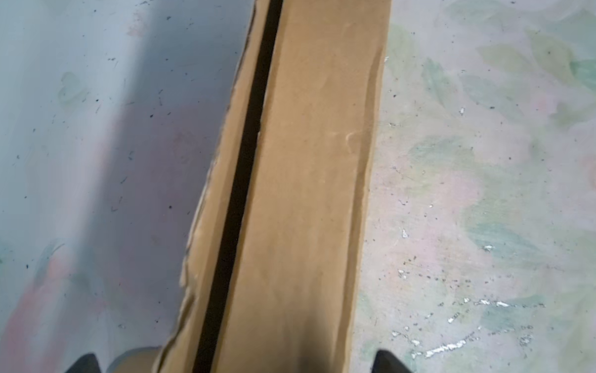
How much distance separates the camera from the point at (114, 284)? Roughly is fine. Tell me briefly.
Approximately 31 cm.
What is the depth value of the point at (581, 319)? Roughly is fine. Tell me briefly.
Estimated at 30 cm.
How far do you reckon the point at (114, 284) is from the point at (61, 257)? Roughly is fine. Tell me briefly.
I'd say 7 cm.
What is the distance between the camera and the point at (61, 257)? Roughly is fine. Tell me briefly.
Estimated at 31 cm.
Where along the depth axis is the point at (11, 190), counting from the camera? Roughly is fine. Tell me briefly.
32 cm from the camera.
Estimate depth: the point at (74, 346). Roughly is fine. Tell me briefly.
The camera is 30 cm from the point at (74, 346).
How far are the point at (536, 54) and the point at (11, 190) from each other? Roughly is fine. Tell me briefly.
Best guess: 54 cm.
